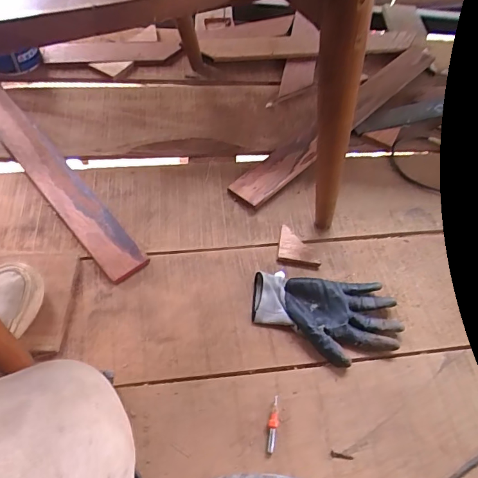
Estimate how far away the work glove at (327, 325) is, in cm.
61.9
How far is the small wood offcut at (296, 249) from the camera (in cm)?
69.0
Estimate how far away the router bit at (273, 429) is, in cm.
54.2
